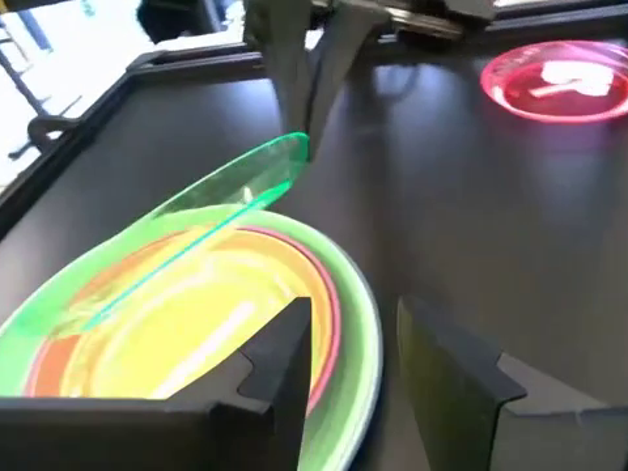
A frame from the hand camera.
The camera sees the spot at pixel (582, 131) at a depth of 38.7 centimetres.
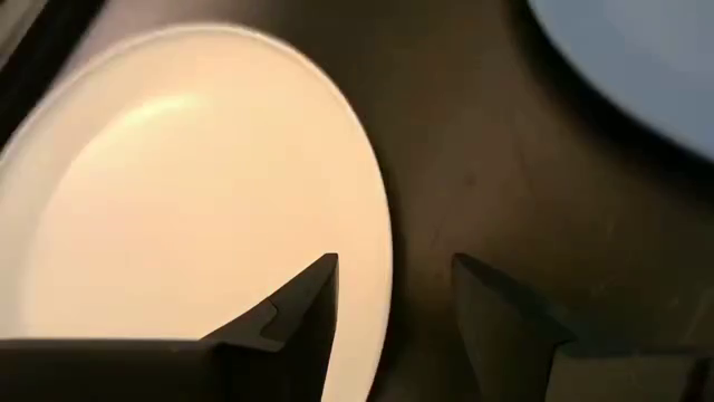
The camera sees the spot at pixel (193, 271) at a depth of 18.5 centimetres.
